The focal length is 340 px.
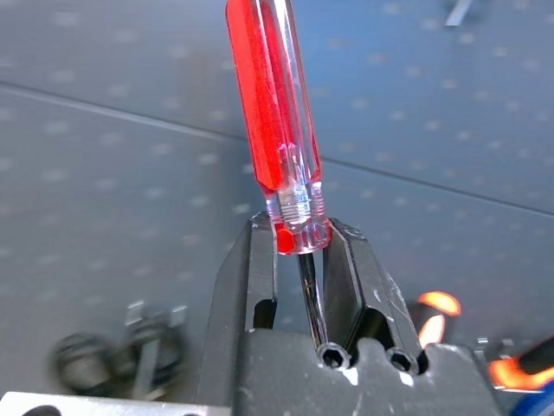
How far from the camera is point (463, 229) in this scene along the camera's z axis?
0.234m

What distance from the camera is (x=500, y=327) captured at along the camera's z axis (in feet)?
0.892

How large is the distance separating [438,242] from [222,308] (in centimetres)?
19.9

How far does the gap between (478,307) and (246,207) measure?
0.650 ft

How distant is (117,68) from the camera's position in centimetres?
16.7

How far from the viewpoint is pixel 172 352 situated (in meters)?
0.206

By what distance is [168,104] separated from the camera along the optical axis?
176mm

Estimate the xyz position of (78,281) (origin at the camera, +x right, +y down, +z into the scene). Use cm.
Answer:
(-11.3, 4.1, 19.8)

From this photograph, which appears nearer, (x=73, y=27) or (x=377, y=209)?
(x=73, y=27)

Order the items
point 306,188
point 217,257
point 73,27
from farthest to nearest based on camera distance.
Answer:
point 217,257
point 73,27
point 306,188

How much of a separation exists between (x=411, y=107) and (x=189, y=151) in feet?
0.427

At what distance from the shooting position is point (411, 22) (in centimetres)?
18.3

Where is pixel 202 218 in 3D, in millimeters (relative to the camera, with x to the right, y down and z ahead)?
(-41, 5, 199)

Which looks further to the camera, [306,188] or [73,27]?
[73,27]

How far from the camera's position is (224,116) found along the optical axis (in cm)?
18.3

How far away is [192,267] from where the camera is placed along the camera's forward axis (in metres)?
0.208

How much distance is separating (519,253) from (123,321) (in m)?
0.280

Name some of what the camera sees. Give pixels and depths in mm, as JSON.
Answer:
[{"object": "glossy red-handled screwdriver", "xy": [282, 131], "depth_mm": 107}]
